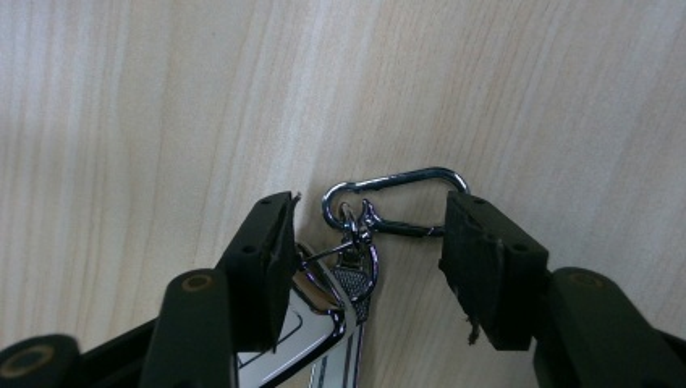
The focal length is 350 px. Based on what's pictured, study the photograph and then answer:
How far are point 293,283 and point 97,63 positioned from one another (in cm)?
10.0

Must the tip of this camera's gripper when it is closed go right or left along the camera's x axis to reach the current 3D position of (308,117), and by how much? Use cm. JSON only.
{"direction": "left", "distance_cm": 2.1}

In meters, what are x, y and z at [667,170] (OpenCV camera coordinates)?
(0.094, -0.007, 0.101)

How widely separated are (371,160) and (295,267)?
4.1 cm

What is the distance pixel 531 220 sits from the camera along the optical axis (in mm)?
109

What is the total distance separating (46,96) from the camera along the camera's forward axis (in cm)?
12.3

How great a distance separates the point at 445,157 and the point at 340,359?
0.070m

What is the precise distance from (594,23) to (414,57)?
1.95 inches

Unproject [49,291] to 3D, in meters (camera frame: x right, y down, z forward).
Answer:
(-0.116, 0.038, 0.137)

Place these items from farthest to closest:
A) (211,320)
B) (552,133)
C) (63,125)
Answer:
(63,125)
(552,133)
(211,320)

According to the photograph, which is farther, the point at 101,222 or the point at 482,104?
the point at 101,222

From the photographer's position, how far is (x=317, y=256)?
0.107m

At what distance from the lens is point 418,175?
109 millimetres

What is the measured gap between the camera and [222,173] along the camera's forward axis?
0.391 ft

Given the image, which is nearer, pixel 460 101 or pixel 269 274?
pixel 269 274

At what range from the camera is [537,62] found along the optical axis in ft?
0.329

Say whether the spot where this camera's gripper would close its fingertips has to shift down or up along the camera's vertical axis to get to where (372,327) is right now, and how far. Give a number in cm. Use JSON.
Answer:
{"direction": "down", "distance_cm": 3.8}

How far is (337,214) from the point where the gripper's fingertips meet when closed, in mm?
12

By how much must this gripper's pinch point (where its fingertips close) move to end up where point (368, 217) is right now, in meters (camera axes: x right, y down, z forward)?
(-0.002, 0.000, 0.000)

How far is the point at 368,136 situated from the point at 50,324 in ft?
0.482

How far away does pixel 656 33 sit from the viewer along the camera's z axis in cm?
9.6

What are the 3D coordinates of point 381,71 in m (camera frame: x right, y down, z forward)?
(0.011, -0.037, 0.106)

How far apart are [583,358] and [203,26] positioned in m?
0.126

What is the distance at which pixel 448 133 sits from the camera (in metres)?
0.107

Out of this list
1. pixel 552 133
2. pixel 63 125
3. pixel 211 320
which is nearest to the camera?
pixel 211 320

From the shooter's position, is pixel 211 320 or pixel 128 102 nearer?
pixel 211 320

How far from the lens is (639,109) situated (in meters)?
0.099
